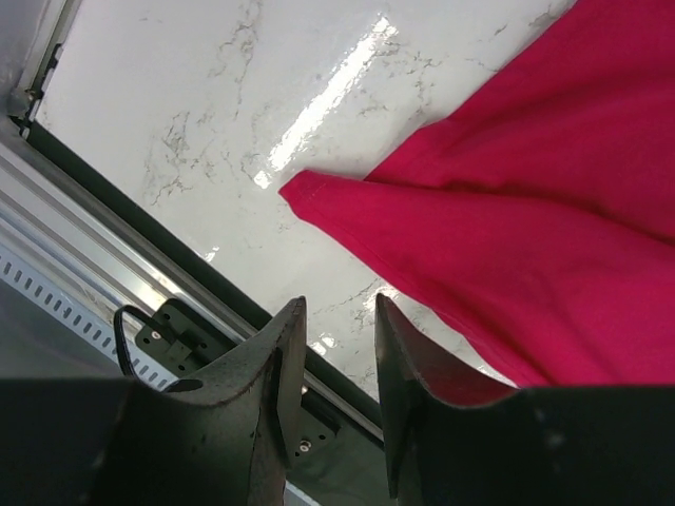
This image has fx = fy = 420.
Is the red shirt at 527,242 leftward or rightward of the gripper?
Right
